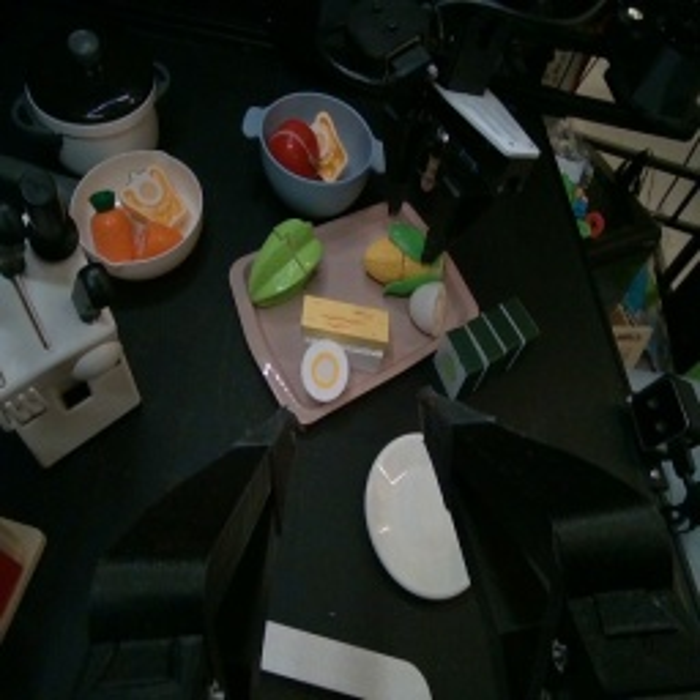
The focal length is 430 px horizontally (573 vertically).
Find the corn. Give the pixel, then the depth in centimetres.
[400, 266], 42 centimetres

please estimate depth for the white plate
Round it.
34 centimetres

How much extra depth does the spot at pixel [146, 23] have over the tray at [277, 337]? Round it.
18 centimetres

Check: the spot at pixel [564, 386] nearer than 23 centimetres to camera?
No

